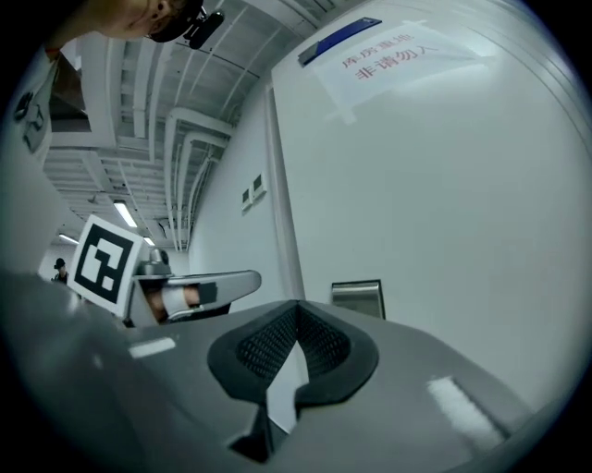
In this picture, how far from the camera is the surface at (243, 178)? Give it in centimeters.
approx. 61.6cm
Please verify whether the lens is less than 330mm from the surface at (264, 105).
no
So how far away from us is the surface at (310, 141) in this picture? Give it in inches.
approx. 9.4in
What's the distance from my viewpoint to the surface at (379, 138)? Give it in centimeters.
approx. 15.8cm
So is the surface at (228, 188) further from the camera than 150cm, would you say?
no
